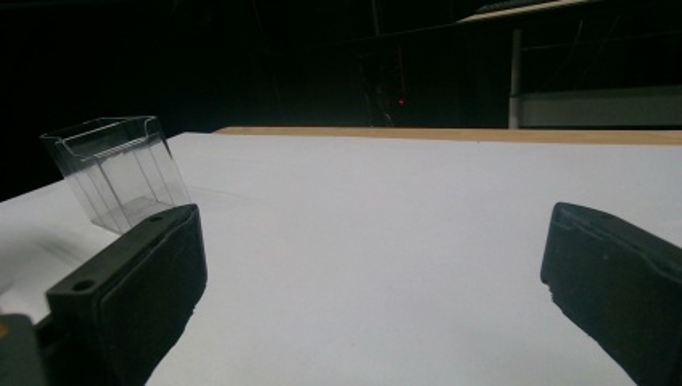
From the lens, point (153, 195) is about 12.6 inches away.
The scene depth at point (446, 328) is 6.9 inches.
The estimated depth of point (497, 89) from the camera is 70.2 inches.
Point (369, 364) lies at a distance from point (497, 89) of about 75.1 inches.
For point (496, 288) versus point (668, 135), closer to the camera is point (496, 288).
Point (399, 113) sits 88.3 inches from the camera.
